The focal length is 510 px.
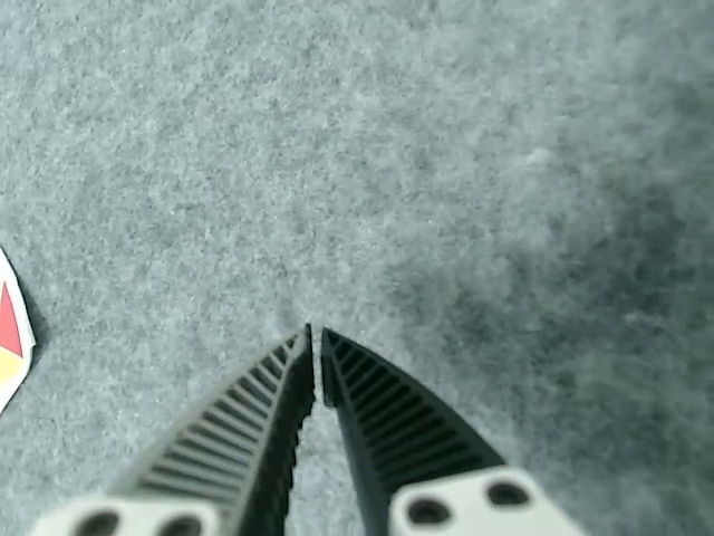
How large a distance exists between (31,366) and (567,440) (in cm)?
22.3

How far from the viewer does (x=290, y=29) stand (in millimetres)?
154

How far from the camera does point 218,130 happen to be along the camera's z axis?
174mm

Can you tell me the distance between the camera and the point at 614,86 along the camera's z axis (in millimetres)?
117

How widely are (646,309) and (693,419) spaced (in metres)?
0.025

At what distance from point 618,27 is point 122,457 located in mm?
201

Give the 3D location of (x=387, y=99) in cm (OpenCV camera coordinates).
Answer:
(1.1, -4.6, 14.2)

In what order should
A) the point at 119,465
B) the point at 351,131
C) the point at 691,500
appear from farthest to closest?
the point at 119,465
the point at 351,131
the point at 691,500

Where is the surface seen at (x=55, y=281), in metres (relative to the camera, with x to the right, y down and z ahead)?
(-0.127, 0.008, 0.221)

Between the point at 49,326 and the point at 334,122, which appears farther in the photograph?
the point at 49,326

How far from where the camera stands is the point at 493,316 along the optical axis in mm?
127

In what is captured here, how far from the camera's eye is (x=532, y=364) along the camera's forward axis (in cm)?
12.4

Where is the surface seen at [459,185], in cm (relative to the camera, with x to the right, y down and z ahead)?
(2.9, -2.0, 13.1)

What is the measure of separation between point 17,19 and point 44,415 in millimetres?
189

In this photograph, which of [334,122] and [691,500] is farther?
[334,122]

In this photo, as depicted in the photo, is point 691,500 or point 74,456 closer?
point 691,500

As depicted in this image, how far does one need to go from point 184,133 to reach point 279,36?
0.052 m

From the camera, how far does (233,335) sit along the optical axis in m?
0.162

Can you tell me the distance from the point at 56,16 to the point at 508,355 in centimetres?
24.8

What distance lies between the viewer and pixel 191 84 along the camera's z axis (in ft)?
0.600

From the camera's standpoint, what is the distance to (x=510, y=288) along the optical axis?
0.410 ft

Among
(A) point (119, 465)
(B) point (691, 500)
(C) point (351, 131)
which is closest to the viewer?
(B) point (691, 500)

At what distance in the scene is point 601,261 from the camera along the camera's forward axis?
0.117 meters
